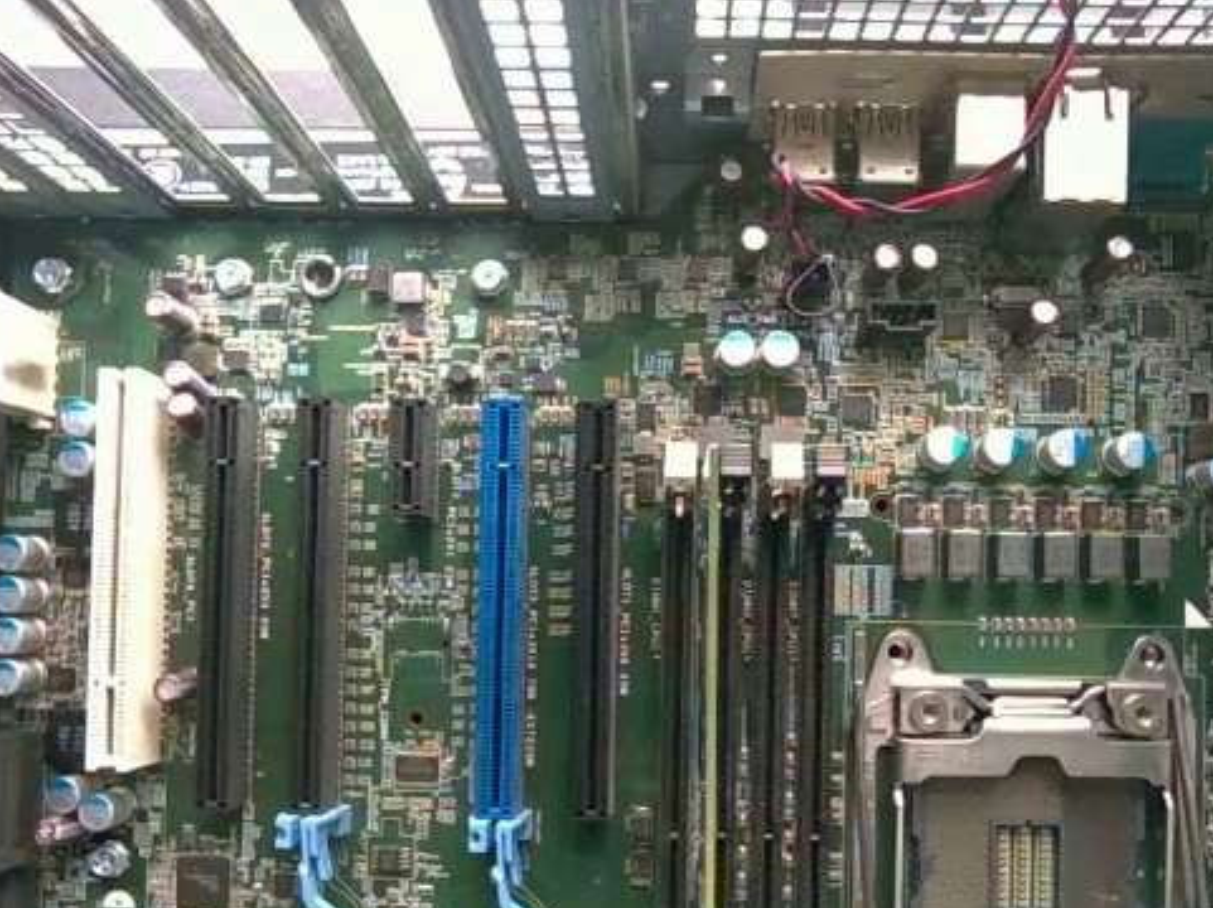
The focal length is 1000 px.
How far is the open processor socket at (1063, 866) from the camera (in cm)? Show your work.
Real span ≈ 7.7 cm
Edge pixels: (857, 862), (1200, 869)
Apparent span = √((1200 − 857)² + (869 − 862)²) = 343 px
Depth = focal length × real span / apparent span = 1000 × 7.7 / 343 = 22.4 cm
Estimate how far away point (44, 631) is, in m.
0.224
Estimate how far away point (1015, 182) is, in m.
0.205
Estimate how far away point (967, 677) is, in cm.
22.1
